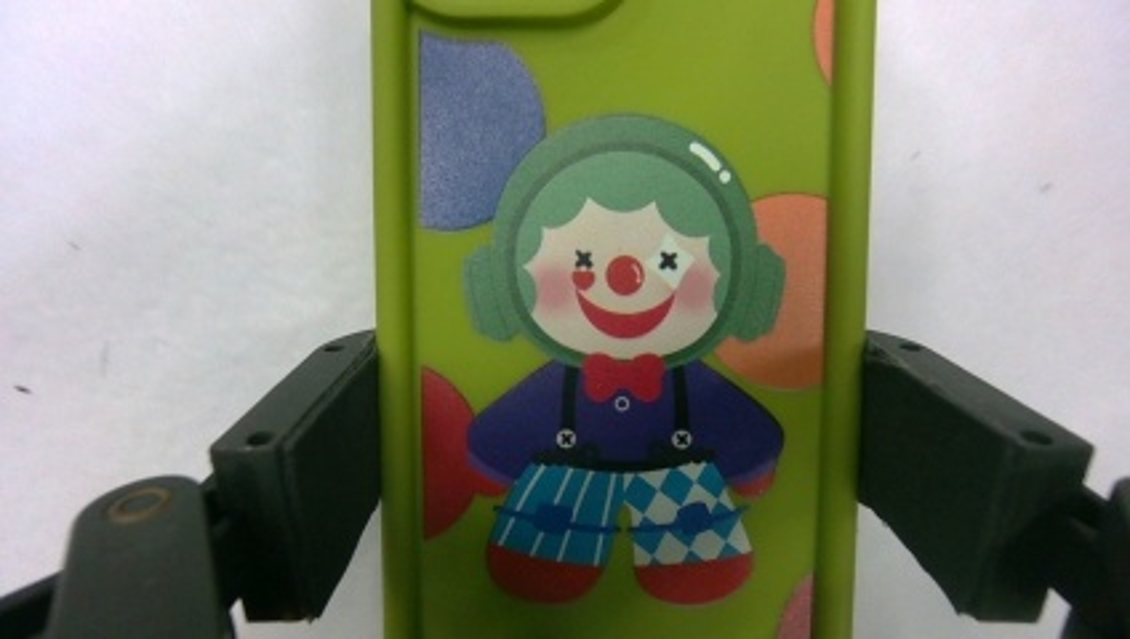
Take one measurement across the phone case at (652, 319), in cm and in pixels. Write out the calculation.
Real size ≈ 6.8 cm
Edges: (379, 319), (862, 319)
Apparent size = 862 - 379 = 483 px
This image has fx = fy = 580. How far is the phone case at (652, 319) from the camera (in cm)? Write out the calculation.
Depth = focal length · real size / apparent size = 580 · 6.8 / 483 = 8.2 cm
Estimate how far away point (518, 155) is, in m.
0.080
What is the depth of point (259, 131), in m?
0.113
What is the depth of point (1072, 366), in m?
0.117
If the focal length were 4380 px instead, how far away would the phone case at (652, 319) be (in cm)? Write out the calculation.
Depth = focal length · real size / apparent size = 4380 · 6.8 / 483 = 61.7 cm
